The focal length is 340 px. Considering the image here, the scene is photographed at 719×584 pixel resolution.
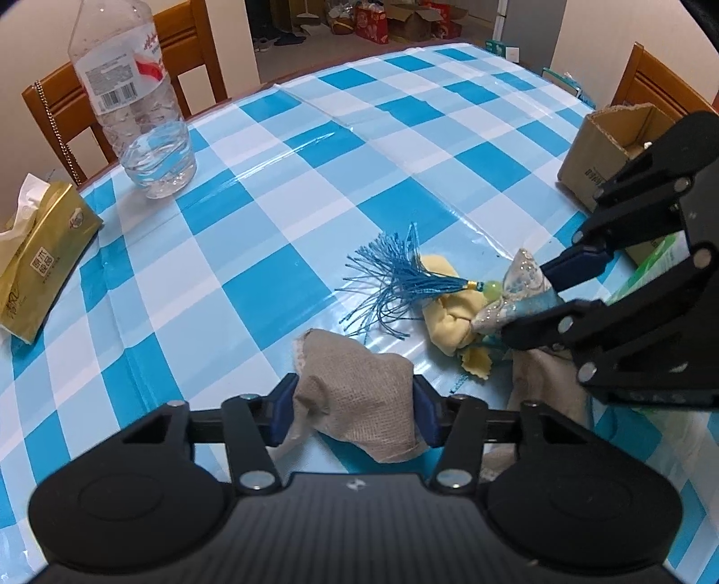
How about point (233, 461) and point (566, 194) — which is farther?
point (566, 194)

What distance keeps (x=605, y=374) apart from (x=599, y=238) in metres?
0.073

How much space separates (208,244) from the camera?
0.230 metres

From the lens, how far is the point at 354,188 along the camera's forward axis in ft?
0.835

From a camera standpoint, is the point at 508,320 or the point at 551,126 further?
the point at 551,126

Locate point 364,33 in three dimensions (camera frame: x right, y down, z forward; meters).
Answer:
(0.082, -2.497, 2.380)

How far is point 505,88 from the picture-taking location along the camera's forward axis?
14.32 inches

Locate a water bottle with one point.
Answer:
(139, 112)

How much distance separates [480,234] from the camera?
232mm

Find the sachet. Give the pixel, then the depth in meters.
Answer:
[521, 288], 0.149 meters

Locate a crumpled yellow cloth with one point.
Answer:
[450, 315]

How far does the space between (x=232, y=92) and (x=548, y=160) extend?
194.1cm

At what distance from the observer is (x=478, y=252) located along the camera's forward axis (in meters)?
0.224

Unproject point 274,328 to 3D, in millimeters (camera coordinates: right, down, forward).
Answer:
(-49, 16, 198)

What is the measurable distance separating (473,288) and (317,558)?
0.523 ft

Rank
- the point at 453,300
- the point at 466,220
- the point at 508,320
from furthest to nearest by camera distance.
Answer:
1. the point at 466,220
2. the point at 453,300
3. the point at 508,320

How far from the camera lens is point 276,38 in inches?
97.73

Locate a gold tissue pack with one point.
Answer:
[41,256]

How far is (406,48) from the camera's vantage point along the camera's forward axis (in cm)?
42.8

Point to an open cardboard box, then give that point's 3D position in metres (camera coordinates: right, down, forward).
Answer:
[602,148], at (0.200, -0.124, 0.196)

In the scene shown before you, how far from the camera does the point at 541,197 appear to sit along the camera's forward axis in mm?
254

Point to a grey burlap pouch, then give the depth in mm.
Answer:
(360, 395), 139 mm

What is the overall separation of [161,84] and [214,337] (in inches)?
7.68
